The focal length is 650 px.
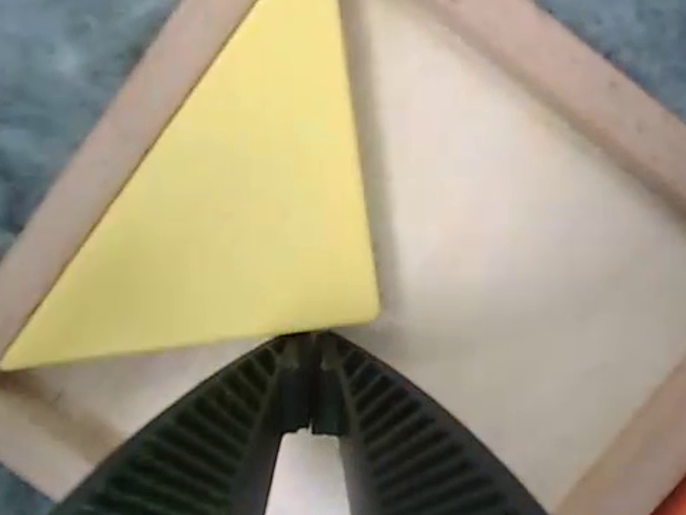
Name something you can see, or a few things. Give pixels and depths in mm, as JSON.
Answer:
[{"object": "yellow triangle", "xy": [233, 204], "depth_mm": 115}]

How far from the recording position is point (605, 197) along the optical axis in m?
0.119

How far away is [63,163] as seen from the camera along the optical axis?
12.0 cm

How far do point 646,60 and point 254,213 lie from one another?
7.5cm

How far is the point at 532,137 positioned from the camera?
11.8cm

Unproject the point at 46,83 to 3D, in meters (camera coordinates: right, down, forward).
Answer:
(-0.054, -0.032, 0.118)

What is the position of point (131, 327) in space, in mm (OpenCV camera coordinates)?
(-39, 13, 119)

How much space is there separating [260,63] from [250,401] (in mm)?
57

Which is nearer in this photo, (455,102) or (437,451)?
(437,451)

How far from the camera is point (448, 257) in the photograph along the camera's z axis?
0.122 metres

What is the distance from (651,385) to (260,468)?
7.5 centimetres

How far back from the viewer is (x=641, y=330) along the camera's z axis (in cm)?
12.2

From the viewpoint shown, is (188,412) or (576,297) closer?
(188,412)

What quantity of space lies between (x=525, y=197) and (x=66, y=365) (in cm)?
9.4

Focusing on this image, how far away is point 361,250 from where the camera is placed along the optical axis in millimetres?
115

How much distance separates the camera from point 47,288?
0.392 feet

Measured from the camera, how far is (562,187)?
119 millimetres

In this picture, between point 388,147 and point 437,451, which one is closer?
point 437,451
